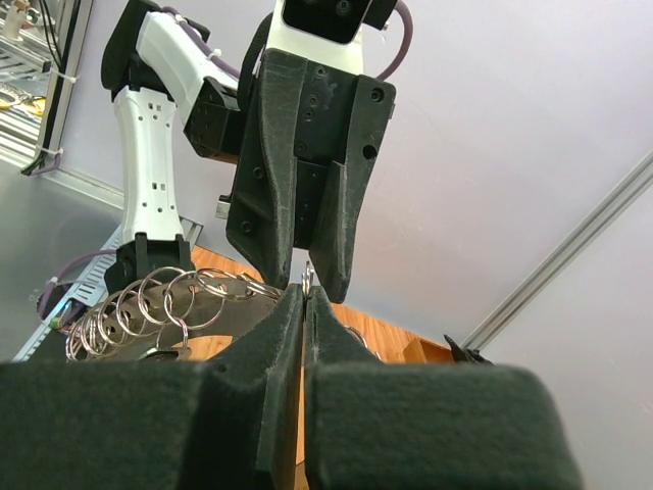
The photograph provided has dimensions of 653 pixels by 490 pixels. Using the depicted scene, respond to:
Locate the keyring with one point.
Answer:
(153, 306)

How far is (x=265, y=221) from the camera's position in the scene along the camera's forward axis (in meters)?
0.194

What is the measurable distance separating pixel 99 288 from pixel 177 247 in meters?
0.177

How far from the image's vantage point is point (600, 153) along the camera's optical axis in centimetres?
77.9

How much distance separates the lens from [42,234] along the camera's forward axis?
0.584 metres

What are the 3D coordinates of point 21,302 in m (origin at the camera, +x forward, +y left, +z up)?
(0.484, 0.372, -0.074)

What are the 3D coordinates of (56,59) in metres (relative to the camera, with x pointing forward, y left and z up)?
(0.618, 0.420, 0.287)

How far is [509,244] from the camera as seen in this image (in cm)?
87.5

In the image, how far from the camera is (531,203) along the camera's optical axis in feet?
2.714

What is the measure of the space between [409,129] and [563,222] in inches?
16.35

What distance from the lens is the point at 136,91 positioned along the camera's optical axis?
477mm

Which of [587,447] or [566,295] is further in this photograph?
[566,295]

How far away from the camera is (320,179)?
0.704ft

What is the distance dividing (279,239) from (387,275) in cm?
75.0

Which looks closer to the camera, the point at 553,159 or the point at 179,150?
the point at 179,150

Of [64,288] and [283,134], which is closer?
[283,134]

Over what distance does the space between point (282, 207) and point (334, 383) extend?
14.5 cm

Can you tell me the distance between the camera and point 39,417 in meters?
0.030
